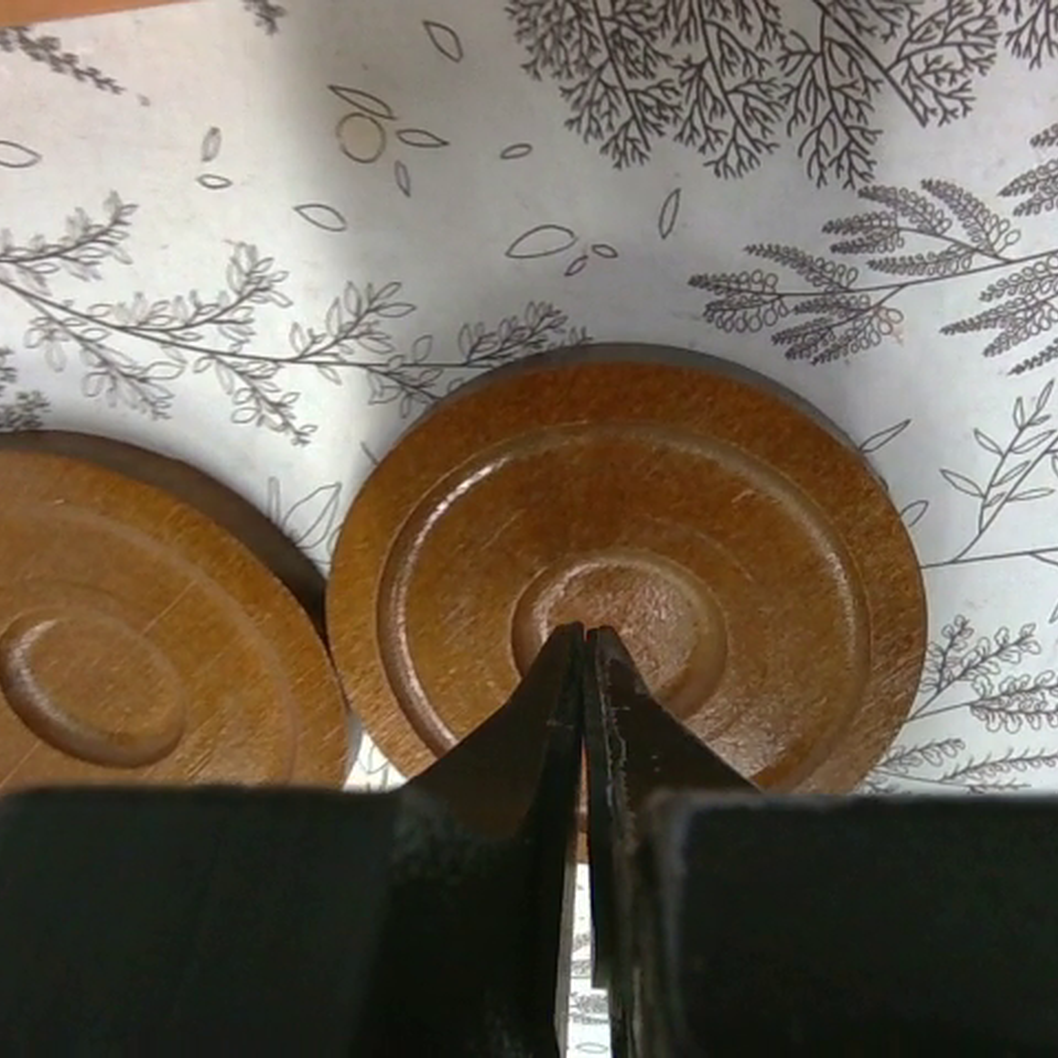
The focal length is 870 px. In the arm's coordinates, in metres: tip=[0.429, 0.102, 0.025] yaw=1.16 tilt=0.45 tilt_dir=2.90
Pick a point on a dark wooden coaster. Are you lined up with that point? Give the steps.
Dark wooden coaster: at (649, 490)
Where the gripper would land: (591, 613)
Error right in the image ≈ 0.011 m
Error up in the image ≈ 0.025 m
Image right, in the arm's axes = (cos(yaw), sin(yaw)) = (cos(1.16), sin(1.16)) = (0.399, 0.917)
Image up, in the arm's axes = (-sin(yaw), cos(yaw)) = (-0.917, 0.399)
Move = error right × image right + error up × image up = 0.011 × (0.399, 0.917) + 0.025 × (-0.917, 0.399) = (-0.019, 0.020) m
New position = tip + move = (0.429, 0.102) + (-0.019, 0.020) = (0.410, 0.122) m
Distance to move = √((-0.019)² + 0.020²) = 0.028 m
Lined up (within 0.02 m)? 0.028 ≥ 0.02, so no
